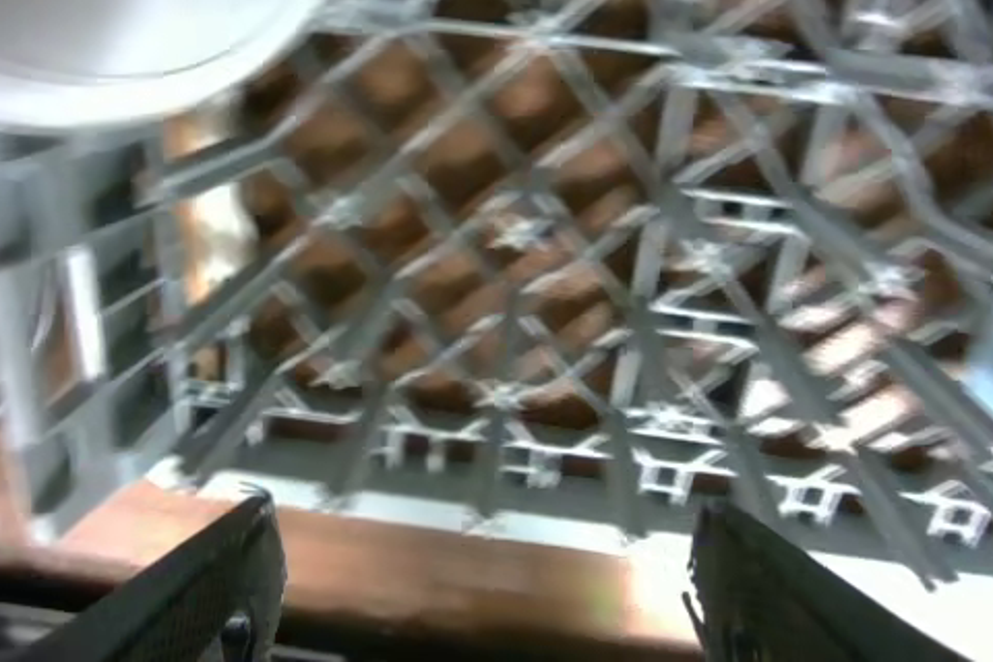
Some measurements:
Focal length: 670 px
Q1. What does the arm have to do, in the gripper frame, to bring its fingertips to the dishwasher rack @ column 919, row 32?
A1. 0.152 metres to the right, then 0.056 metres up, then 0.183 metres forward.

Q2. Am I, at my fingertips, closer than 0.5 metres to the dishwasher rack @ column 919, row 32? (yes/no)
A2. Yes.

